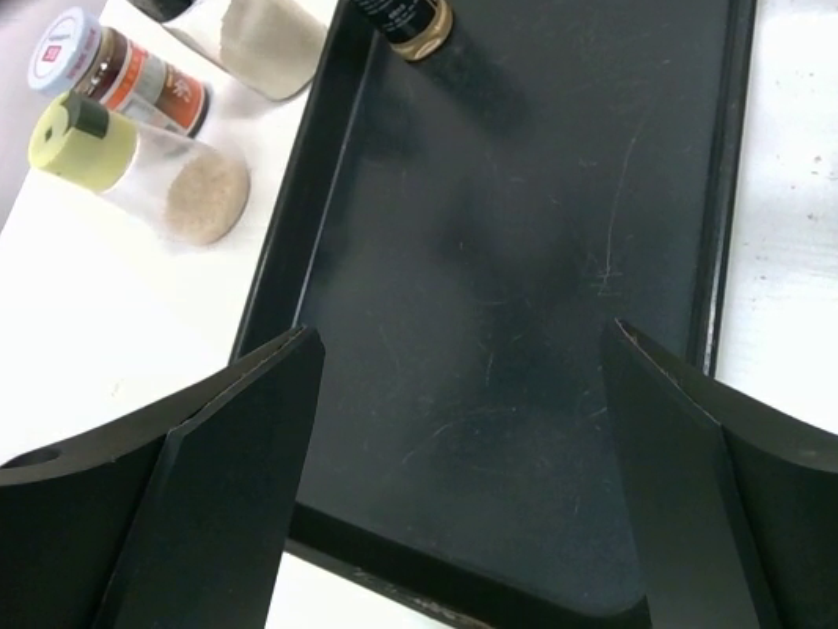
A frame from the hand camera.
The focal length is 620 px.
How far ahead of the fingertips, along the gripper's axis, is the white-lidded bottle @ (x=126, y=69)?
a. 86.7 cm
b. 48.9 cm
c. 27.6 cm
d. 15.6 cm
c

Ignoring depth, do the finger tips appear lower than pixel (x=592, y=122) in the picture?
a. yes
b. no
a

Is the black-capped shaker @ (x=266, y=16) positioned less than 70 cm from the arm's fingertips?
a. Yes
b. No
a

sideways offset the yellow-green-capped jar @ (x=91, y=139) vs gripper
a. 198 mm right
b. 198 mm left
b

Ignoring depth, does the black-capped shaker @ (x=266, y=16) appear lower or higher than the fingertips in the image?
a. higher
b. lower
a

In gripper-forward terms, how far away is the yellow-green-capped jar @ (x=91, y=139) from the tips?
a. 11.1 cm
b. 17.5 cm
b

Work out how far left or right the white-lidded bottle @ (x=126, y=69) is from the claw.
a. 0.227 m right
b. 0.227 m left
b

